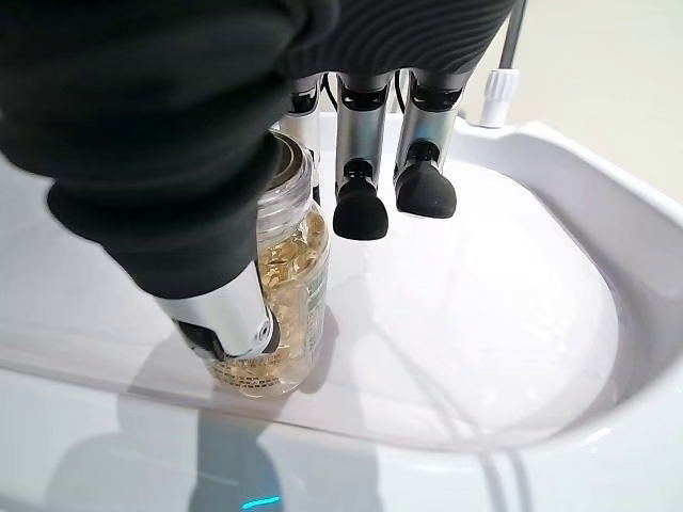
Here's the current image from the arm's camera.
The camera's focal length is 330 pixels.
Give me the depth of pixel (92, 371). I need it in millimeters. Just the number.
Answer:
151
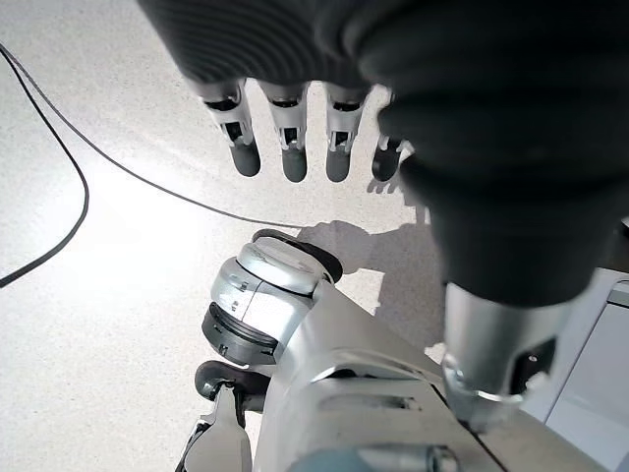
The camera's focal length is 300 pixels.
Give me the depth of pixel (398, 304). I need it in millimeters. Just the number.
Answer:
715
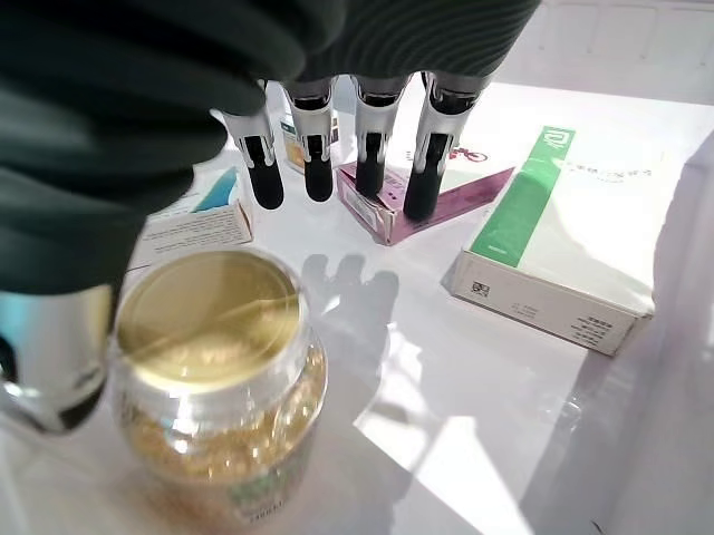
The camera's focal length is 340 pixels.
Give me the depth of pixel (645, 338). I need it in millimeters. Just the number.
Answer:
181
